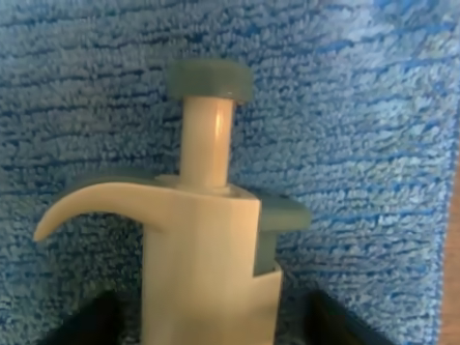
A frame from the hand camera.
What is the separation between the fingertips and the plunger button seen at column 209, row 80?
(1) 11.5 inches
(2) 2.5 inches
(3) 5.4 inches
(2)
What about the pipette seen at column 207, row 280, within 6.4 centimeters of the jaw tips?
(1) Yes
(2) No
(1)
